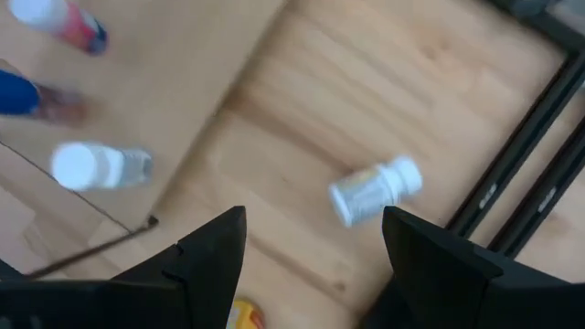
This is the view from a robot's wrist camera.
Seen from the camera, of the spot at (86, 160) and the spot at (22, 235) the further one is the spot at (22, 235).
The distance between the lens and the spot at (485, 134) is 0.351 m.
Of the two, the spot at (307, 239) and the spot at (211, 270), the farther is the spot at (307, 239).
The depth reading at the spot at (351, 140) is 0.359 m.
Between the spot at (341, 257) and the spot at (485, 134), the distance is 0.226 m.
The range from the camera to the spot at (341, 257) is 0.362 m.
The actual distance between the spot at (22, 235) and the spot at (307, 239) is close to 0.372 m.
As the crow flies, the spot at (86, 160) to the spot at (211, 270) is 0.231 m.
